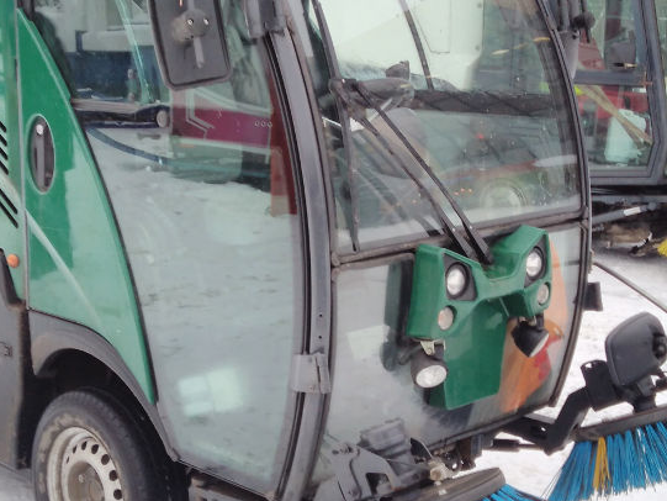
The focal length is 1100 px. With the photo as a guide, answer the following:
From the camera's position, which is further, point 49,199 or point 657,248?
point 657,248

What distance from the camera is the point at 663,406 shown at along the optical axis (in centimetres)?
395

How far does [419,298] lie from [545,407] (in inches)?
47.2

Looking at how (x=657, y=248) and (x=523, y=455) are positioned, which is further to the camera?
(x=657, y=248)

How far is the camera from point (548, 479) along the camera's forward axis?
481cm

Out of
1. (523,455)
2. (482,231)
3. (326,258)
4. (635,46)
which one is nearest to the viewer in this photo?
(326,258)

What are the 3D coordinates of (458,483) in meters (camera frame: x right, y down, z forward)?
(0.36, 0.67, 3.21)

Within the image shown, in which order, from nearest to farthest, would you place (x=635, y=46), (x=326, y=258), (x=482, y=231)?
(x=326, y=258)
(x=482, y=231)
(x=635, y=46)

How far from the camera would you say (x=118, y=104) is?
3510mm

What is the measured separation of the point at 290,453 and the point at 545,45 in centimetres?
183

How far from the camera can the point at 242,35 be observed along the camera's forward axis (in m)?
3.12

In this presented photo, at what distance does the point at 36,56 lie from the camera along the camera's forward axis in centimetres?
380

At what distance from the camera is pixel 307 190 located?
10.1ft

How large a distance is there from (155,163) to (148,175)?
6cm

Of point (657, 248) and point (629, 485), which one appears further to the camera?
point (657, 248)

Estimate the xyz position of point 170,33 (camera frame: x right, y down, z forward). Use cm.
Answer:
(-44, -59, 294)

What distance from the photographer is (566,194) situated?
13.2 ft

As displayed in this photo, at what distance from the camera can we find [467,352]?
3.62 meters

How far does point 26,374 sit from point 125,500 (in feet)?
2.28

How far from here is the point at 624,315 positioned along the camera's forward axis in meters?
7.62

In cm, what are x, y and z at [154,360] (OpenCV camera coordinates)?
(-58, 35, 354)

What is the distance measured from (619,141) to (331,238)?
6.42m

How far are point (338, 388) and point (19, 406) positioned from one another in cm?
145
